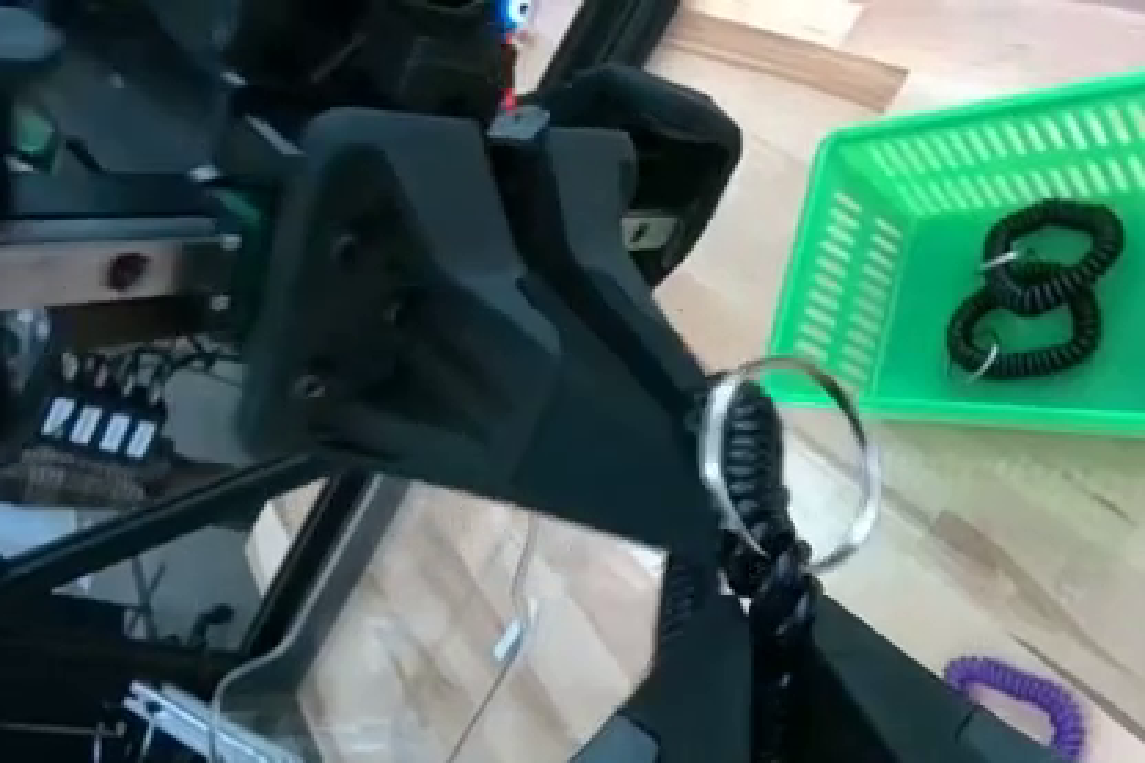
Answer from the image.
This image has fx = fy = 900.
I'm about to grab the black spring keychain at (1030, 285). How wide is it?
About 4.3 centimeters.
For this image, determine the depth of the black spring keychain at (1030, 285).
About 32.7 centimeters.
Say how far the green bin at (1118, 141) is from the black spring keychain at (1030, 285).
About 5.4 centimeters.
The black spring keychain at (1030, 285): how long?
About 6.9 centimeters.
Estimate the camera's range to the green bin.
About 29.8 centimeters.
